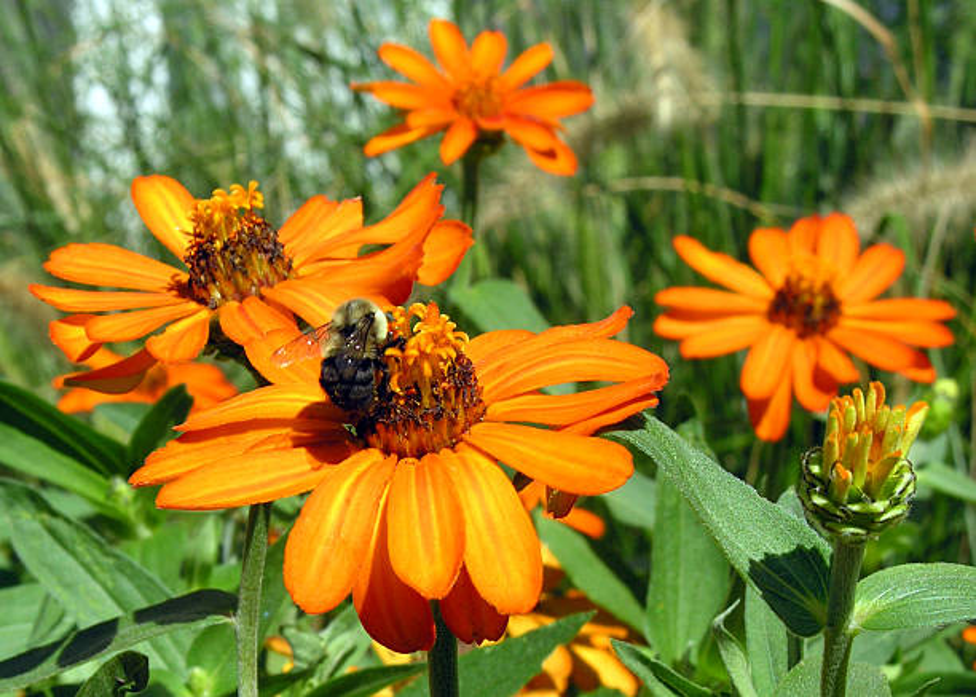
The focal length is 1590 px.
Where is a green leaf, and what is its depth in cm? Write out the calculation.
Position in the image: (747, 528)
Edge pixels: (646, 417), (825, 616)
Size in pixels = √((825 - 646)² + (616 - 417)²) = 268 px
True size ≈ 2.9 cm
Depth = focal length · true size / size in pixels = 1590 · 2.9 / 268 = 17.2 cm
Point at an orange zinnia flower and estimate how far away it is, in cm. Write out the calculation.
Position in the image: (418, 466)
Edge pixels: (160, 504), (653, 404)
Size in pixels = √((653 - 160)² + (504 - 404)²) = 503 px
True size ≈ 5.4 cm
Depth = focal length · true size / size in pixels = 1590 · 5.4 / 503 = 17.1 cm
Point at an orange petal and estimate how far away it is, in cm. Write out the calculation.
Position in the image: (244, 480)
Edge pixels: (157, 498), (345, 453)
Size in pixels = √((345 - 157)² + (498 - 453)²) = 193 px
True size ≈ 2.1 cm
Depth = focal length · true size / size in pixels = 1590 · 2.1 / 193 = 17.3 cm
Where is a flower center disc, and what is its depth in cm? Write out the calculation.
Position in the image: (423, 388)
Edge pixels: (410, 456), (436, 305)
Size in pixels = √((436 - 410)² + (456 - 305)²) = 153 px
True size ≈ 1.8 cm
Depth = focal length · true size / size in pixels = 1590 · 1.8 / 153 = 18.7 cm
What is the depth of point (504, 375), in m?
0.188
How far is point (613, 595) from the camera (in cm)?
25.4
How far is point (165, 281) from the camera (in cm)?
21.5
